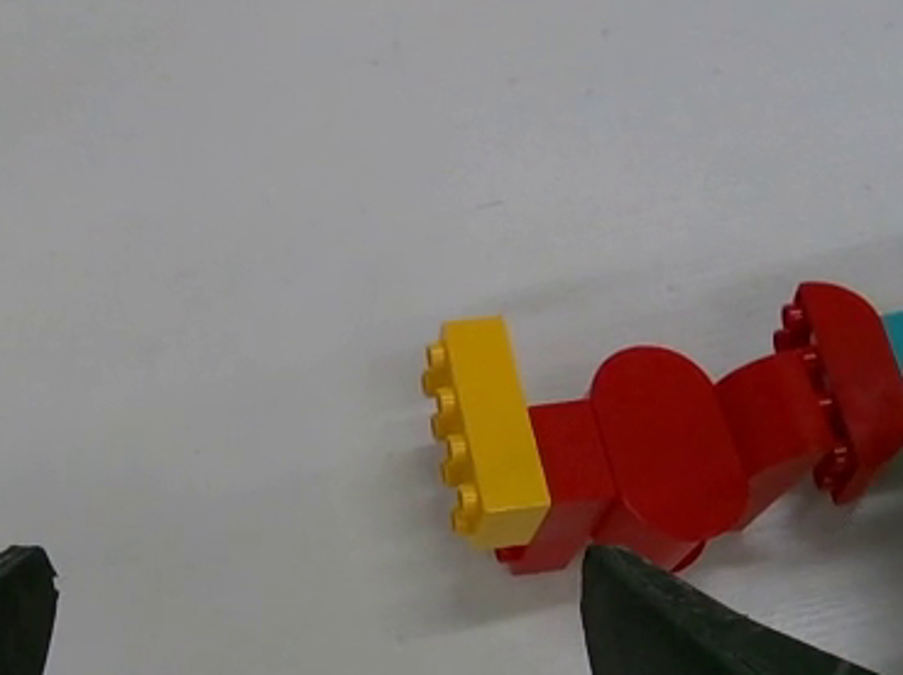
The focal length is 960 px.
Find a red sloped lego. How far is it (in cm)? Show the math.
Pixel: (669, 446)
Opposite edges: (607, 459), (737, 454)
Apparent size = sqrt((737 - 607)**2 + (459 - 454)**2) = 130 px
Physical size ~ 3.7 cm
Depth = focal length * physical size / apparent size = 960 * 3.7 / 130 = 27.3 cm
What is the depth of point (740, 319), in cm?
34.4
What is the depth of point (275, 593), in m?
0.344
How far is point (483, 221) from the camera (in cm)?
38.6
